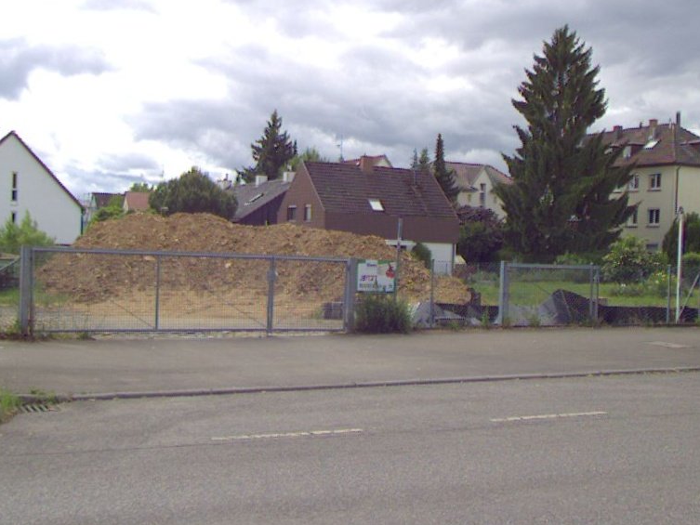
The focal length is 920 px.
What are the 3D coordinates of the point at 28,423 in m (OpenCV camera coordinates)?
(-2.89, 1.39, 8.03)

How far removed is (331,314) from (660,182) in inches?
2486

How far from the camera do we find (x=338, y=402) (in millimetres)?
9638

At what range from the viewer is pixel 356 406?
373 inches

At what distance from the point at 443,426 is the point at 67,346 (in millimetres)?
6300

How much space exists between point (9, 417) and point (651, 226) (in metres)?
75.1

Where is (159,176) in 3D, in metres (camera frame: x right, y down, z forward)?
(-16.70, -7.23, 78.96)

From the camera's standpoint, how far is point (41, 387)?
9.68m

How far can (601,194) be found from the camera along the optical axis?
74093mm

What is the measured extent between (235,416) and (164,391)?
1.70m

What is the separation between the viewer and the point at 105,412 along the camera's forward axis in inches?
342

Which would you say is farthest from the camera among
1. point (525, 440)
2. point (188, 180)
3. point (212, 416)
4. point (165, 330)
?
point (188, 180)

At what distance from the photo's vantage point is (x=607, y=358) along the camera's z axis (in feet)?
45.8

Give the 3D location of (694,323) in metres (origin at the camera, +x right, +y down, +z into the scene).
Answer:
(7.18, 1.24, 19.69)

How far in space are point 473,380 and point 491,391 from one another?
35.4 inches

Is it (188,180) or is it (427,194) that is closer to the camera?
(427,194)

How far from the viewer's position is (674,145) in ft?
255

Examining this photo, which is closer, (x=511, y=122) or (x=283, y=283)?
(x=283, y=283)

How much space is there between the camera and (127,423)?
822cm

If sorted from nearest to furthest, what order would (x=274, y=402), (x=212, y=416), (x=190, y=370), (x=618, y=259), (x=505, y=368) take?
(x=212, y=416) < (x=274, y=402) < (x=190, y=370) < (x=505, y=368) < (x=618, y=259)

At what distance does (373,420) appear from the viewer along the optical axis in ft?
28.5

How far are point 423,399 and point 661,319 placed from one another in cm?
1201

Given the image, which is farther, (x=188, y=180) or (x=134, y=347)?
(x=188, y=180)
